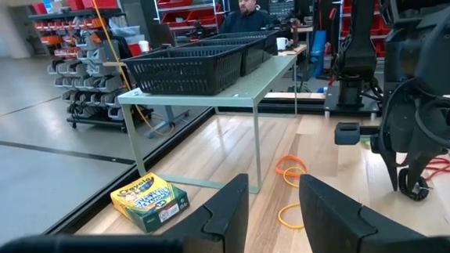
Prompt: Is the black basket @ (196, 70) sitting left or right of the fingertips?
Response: Left

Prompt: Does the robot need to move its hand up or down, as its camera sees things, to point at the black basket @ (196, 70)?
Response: Up

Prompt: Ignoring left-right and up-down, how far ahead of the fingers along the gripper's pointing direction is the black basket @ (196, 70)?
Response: 0.248 metres

